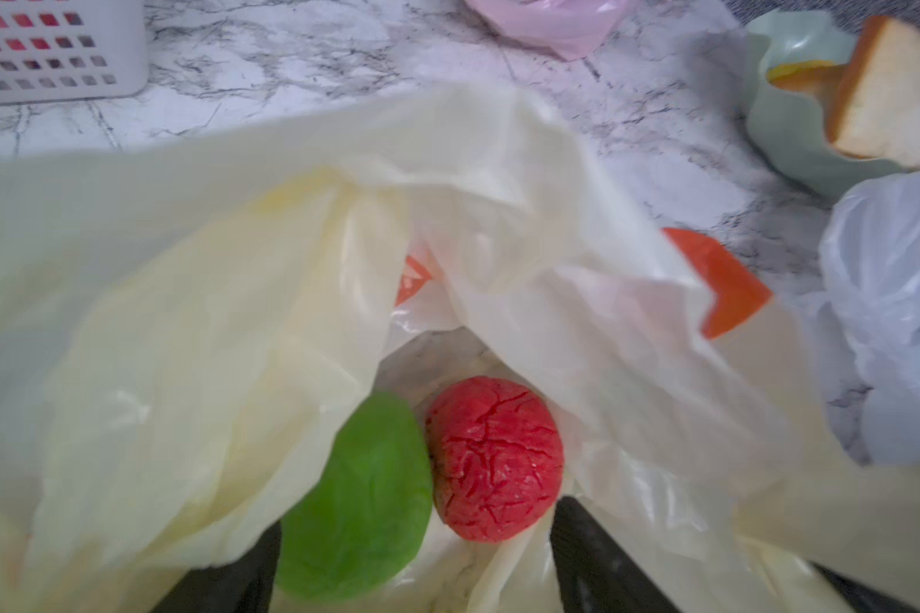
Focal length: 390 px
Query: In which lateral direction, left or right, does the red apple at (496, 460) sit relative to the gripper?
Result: For the red apple at (496, 460), it's right.
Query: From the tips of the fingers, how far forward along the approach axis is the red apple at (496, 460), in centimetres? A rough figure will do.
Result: About 4 centimetres along the axis.
